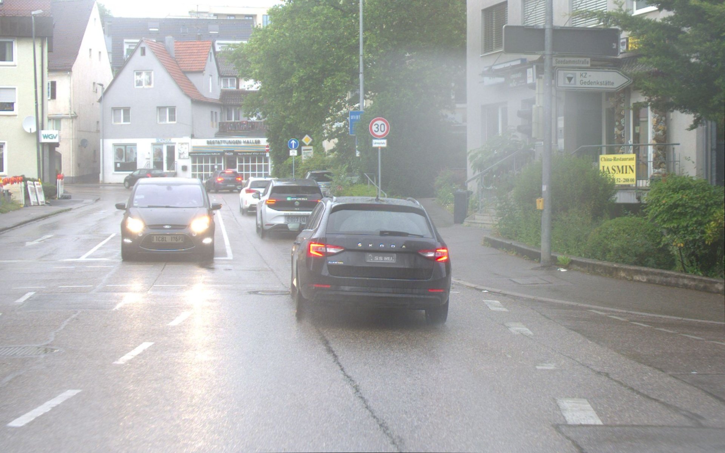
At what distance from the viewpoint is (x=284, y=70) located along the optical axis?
51870 millimetres

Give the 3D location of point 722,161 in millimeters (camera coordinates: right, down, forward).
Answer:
(8123, -1347, 29017)

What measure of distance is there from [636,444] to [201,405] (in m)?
3.10

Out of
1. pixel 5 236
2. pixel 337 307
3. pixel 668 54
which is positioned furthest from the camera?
pixel 5 236

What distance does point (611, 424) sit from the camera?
29.7ft

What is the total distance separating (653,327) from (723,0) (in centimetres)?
792

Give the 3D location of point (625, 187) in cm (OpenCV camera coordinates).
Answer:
(624, -80, 3046)

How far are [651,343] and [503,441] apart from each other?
6.31 metres

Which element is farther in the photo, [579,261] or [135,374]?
[579,261]

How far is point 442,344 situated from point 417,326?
0.44m

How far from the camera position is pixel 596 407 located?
979cm

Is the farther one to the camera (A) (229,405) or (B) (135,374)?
(B) (135,374)

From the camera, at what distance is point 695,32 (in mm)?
22535

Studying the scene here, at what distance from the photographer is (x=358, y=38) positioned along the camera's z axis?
166 ft

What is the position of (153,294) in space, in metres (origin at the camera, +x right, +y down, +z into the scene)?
(-2.82, 0.98, 17.64)

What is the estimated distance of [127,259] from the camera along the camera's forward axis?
24.6 meters

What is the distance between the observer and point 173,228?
2466 centimetres

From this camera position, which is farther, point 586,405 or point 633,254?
point 633,254

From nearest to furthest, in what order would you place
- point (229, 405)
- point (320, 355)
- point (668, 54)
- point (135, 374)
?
point (229, 405)
point (135, 374)
point (320, 355)
point (668, 54)

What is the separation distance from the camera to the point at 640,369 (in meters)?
11.9

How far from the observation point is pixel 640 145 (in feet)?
106

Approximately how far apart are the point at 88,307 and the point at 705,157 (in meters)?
17.3

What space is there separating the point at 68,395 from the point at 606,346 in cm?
629
